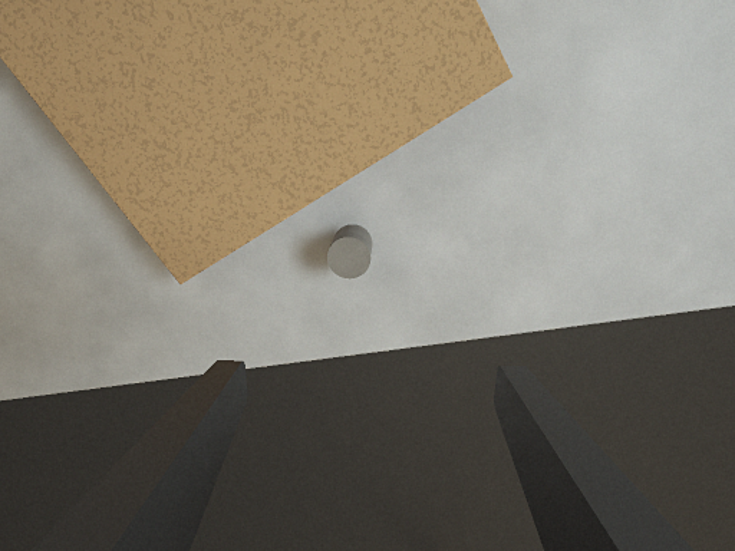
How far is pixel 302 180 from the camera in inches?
11.24

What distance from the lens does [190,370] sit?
0.38 metres

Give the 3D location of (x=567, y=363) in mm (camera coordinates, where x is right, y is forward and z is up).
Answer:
(506, 1147, -223)

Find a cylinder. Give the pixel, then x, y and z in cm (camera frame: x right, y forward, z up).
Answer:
(350,251), at (-1.1, 30.4, 1.6)

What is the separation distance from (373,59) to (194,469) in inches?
9.42

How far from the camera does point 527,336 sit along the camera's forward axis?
44.32 inches

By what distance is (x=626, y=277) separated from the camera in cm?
34.0

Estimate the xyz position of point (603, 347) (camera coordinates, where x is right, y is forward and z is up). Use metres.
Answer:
(0.587, 1.128, -0.180)

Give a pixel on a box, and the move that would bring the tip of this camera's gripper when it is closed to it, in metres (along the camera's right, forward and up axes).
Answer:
(241, 101), offset (-0.076, 0.147, 0.133)

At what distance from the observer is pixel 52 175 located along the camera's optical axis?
1.089ft

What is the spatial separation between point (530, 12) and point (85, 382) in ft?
1.46

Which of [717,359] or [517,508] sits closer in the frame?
[717,359]

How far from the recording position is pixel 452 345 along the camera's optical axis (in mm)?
1142

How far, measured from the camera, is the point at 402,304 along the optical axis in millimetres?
355

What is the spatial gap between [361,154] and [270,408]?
1076mm

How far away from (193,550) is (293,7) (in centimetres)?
162.6

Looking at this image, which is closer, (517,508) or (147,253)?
(147,253)

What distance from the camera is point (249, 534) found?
4.559ft

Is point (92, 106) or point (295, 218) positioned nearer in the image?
point (92, 106)
